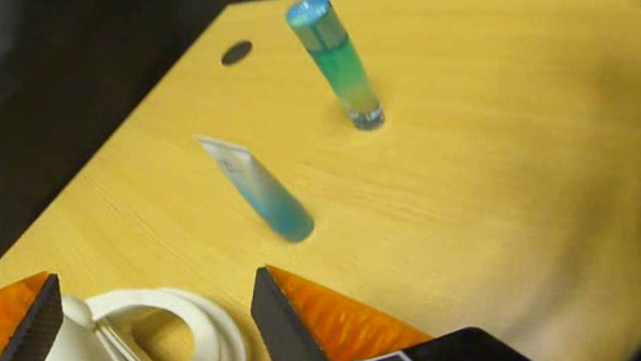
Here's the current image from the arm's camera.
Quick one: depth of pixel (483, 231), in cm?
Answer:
22.1
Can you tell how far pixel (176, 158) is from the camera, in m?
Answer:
0.371
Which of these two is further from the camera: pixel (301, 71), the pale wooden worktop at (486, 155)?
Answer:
pixel (301, 71)
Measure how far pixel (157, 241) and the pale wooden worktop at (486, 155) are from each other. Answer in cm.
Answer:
26.3
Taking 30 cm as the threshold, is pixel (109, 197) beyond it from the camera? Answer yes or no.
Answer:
yes
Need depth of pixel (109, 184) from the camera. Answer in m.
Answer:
0.388
